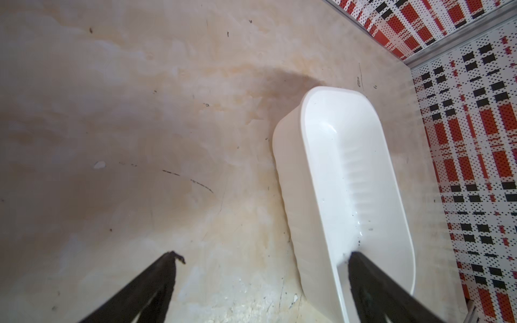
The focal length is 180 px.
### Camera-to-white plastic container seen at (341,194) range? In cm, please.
approximately 27.8 centimeters

